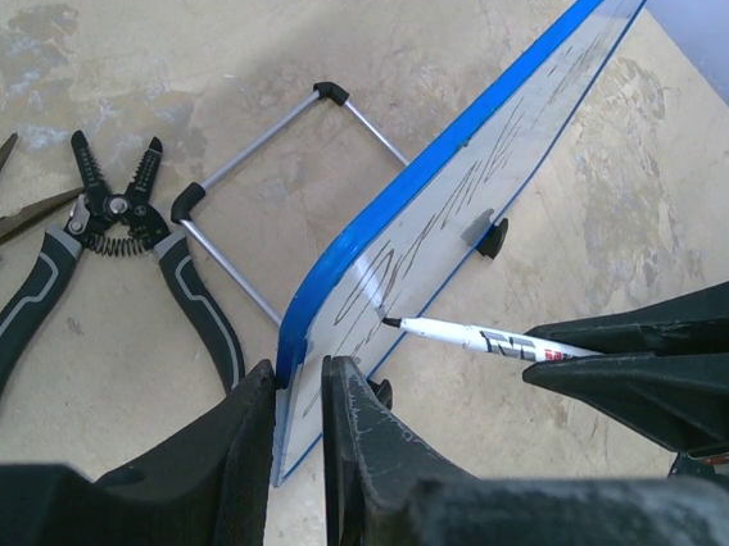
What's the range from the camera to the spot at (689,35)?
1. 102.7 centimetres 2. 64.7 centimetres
2.
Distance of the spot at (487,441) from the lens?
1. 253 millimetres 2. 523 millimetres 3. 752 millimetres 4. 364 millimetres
4.
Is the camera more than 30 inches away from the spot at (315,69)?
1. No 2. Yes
1.
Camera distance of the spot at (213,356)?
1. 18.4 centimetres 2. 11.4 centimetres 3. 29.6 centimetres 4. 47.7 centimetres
3.
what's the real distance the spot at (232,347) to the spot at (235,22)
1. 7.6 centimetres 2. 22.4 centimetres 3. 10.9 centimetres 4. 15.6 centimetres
2.
